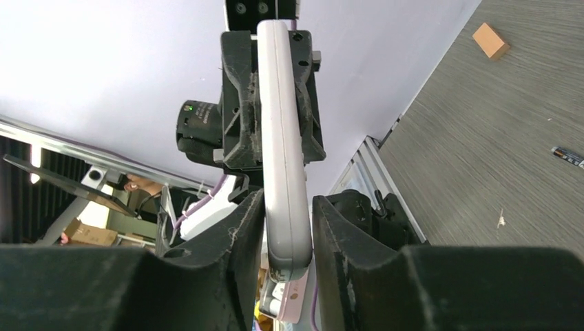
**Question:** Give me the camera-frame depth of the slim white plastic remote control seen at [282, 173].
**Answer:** Somewhere near 12 centimeters.

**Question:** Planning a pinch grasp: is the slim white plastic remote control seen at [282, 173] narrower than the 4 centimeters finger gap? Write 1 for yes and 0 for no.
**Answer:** 1

